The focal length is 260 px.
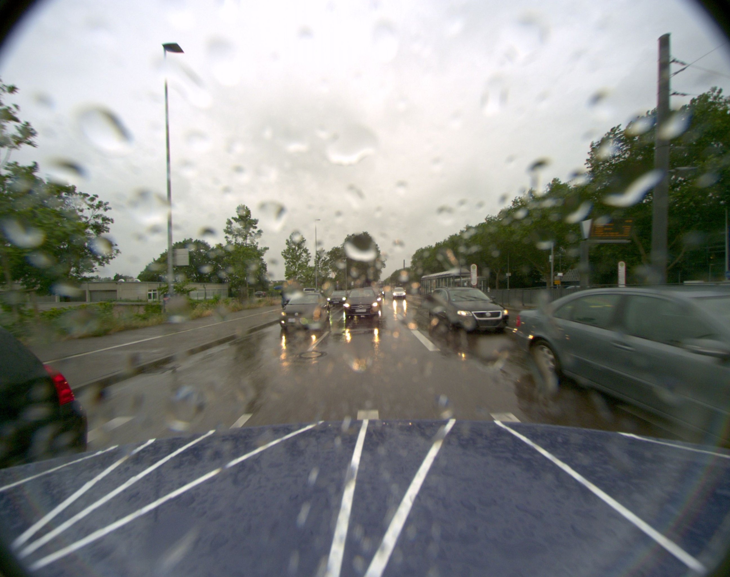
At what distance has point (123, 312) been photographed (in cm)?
2106

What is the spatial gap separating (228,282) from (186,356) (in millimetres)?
78710

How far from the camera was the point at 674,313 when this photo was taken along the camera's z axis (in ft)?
8.07

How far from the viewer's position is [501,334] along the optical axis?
7.44m

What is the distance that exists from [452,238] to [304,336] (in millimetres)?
70701

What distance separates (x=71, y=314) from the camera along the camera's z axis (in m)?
17.3

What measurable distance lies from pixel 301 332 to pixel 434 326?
5.36m

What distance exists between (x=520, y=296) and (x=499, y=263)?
156ft

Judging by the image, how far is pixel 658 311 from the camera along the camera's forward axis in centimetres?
256

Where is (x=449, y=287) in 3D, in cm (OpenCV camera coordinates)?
(886, -43, 2718)

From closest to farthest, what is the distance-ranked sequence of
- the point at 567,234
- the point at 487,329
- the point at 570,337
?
the point at 570,337, the point at 487,329, the point at 567,234

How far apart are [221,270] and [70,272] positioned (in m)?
44.4

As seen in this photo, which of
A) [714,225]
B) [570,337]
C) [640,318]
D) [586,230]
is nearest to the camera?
[640,318]

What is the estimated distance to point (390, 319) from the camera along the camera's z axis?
1324 cm

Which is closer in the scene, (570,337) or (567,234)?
(570,337)

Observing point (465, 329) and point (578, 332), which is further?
point (465, 329)

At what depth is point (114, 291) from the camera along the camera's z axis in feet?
132

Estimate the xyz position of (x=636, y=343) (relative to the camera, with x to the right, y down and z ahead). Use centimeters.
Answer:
(281, 54, 267)

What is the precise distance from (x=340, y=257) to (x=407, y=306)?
58792mm

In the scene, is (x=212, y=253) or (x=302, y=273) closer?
(x=302, y=273)

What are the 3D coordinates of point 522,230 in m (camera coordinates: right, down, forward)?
(28.00, -10.95, 46.06)

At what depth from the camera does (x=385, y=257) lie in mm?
77448

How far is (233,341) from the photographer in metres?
8.45
